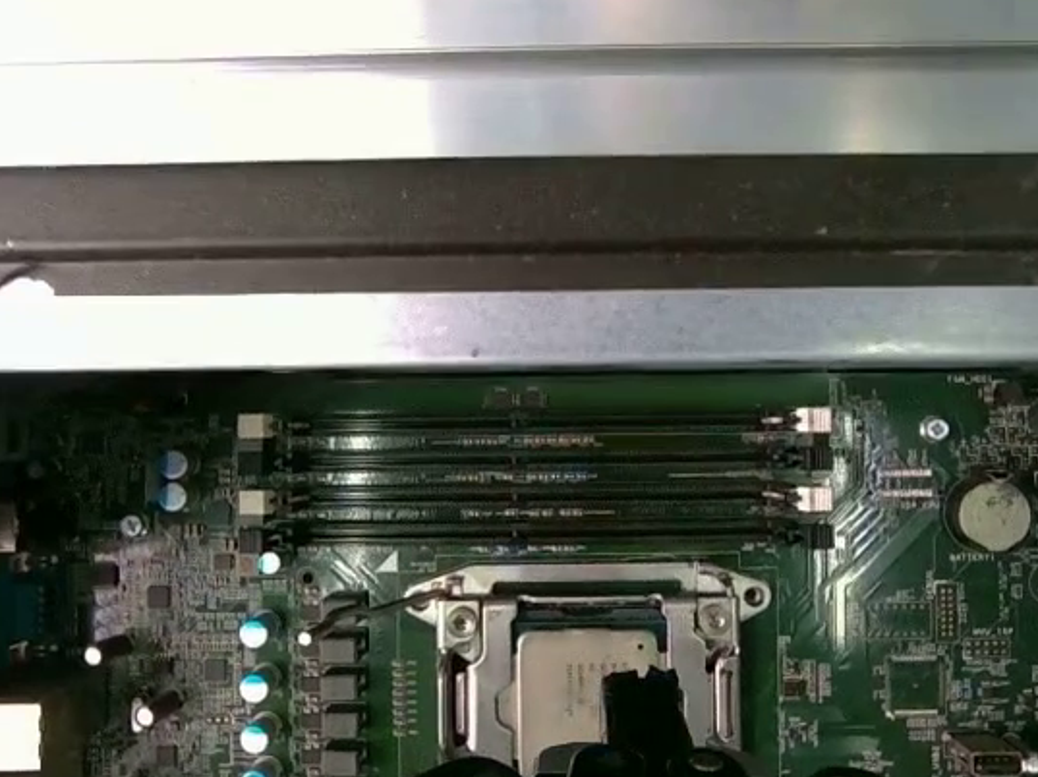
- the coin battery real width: 23 mm
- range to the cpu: 208 mm
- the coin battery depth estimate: 210 mm
